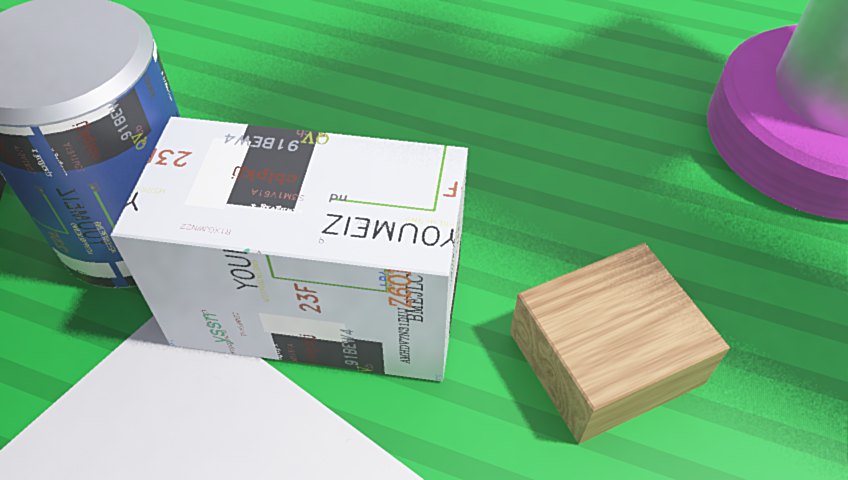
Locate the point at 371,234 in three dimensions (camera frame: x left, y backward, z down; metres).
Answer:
(0.018, -0.258, -0.002)

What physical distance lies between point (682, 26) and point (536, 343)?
26.5cm

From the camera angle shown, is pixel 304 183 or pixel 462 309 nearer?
pixel 304 183

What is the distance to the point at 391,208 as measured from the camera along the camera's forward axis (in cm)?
26.6

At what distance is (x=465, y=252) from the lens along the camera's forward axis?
13.97 inches

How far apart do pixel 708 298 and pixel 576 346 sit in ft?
0.297

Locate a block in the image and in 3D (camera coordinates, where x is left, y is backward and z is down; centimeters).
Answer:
(614, 340), at (-7.4, -28.8, 3.9)

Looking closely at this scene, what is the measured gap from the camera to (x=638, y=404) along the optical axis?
291 millimetres

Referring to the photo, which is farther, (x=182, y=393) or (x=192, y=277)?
(x=182, y=393)

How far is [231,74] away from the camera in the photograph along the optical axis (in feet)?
1.420

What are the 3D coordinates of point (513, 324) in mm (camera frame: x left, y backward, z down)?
(-39, -319, 37)

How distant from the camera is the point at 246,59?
441mm

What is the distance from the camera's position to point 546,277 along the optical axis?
346 mm

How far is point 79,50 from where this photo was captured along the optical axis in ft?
0.899

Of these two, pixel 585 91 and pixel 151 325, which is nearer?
pixel 151 325

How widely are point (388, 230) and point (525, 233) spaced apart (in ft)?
0.393

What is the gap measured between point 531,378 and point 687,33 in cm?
26.3

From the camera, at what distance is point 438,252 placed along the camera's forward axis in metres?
0.254
